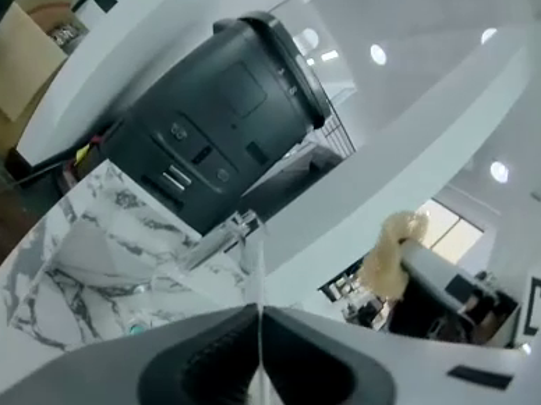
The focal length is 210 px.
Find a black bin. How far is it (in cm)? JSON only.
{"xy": [223, 120], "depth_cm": 68.2}
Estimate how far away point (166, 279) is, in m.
0.324
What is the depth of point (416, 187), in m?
0.582
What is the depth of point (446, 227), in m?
4.776
